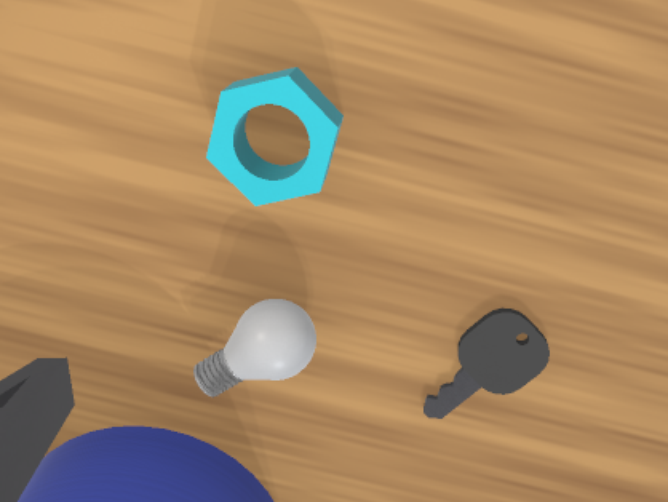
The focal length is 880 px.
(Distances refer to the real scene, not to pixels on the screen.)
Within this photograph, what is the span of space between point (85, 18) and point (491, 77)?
11.3 centimetres

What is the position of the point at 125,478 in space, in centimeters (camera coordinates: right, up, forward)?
(-6.2, -6.8, 26.5)

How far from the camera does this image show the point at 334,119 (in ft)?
0.785

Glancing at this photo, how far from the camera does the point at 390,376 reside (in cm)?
27.8

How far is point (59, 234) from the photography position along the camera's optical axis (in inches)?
10.73

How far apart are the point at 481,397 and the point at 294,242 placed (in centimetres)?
7.8

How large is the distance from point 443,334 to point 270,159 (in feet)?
0.247

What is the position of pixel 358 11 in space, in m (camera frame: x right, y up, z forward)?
(0.007, 0.065, 0.241)

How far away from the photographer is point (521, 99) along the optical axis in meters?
0.245

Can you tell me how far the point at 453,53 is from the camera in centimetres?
24.2

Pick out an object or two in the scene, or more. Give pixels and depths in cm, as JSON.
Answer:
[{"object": "bulb", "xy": [261, 347], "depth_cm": 25.2}, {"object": "nut", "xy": [254, 168], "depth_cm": 24.7}, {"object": "key", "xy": [493, 360], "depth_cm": 26.8}]

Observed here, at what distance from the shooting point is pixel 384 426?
0.284m

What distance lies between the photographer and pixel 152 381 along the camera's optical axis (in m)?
0.287

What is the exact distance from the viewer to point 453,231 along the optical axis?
25.9 centimetres
